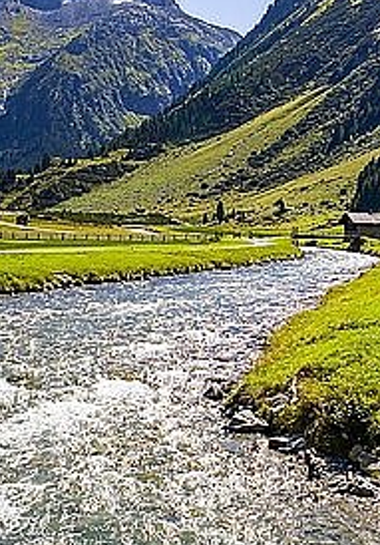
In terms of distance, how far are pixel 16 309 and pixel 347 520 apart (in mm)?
46459

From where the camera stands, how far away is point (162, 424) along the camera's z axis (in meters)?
33.7

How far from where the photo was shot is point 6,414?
114ft

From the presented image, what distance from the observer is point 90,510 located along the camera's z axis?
24726 mm

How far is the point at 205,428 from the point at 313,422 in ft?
14.4

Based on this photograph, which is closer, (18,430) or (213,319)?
(18,430)

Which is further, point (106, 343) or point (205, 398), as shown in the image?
point (106, 343)

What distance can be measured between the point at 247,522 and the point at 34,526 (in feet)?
19.8

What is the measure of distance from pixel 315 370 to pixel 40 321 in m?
29.3

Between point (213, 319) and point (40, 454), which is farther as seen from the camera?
point (213, 319)

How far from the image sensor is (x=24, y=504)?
82.5 feet

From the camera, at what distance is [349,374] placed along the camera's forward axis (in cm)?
3350

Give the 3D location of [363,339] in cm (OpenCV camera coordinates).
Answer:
(779, 301, 3862)

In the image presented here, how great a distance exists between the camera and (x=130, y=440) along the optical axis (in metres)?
31.5

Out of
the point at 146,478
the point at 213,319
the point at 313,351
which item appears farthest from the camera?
the point at 213,319

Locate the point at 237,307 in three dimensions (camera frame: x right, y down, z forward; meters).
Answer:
(3.91, 2.91, 69.99)

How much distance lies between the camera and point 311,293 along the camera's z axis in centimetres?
7930

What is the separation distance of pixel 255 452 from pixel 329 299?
3747cm

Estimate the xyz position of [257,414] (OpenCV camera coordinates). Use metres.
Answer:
(2.70, 5.76, 34.37)

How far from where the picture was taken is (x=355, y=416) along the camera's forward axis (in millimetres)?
30297

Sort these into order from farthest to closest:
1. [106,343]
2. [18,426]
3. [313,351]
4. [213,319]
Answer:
[213,319], [106,343], [313,351], [18,426]

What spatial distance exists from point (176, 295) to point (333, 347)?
4094 centimetres

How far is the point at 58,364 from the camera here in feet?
146
